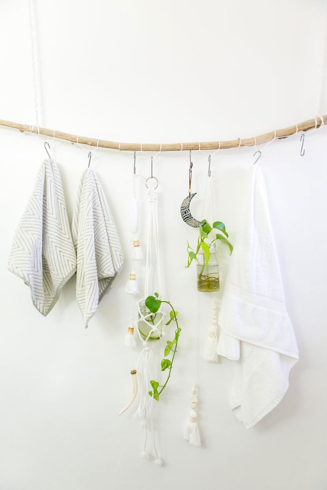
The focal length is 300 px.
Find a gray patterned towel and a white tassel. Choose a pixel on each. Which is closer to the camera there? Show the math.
Gray patterned towel: at (93, 245), depth ≈ 84.9 cm
White tassel: at (192, 422), depth ≈ 95.5 cm
Compare the depths: 84.9 < 95.5
Closer: gray patterned towel
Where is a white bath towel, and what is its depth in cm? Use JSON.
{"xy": [256, 313], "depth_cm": 84.3}
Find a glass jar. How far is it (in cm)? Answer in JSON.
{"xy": [208, 270], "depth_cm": 87.9}
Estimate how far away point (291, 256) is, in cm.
93.3
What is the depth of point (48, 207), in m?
0.878
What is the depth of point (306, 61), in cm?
90.6
